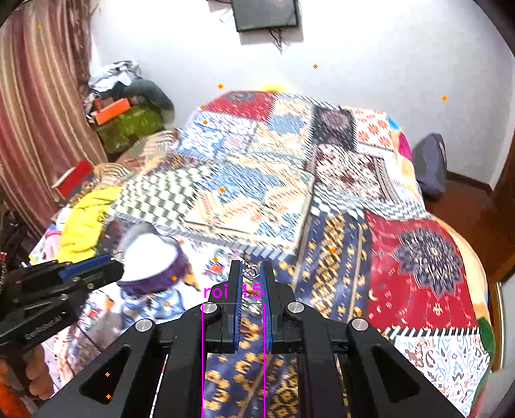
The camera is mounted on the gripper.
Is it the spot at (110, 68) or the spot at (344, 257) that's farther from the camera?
The spot at (110, 68).
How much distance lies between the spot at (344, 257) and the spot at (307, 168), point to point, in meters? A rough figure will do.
0.32 m.
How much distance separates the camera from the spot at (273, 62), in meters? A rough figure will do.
1.11 m.
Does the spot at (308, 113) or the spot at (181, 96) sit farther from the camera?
The spot at (181, 96).
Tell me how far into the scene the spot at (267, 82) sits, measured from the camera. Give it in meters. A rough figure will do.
1.23 m.
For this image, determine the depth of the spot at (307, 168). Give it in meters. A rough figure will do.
0.50 m.
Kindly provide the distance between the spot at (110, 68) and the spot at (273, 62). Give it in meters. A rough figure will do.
1.27 m.
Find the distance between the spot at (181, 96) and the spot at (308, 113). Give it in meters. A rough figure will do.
1.27 m.
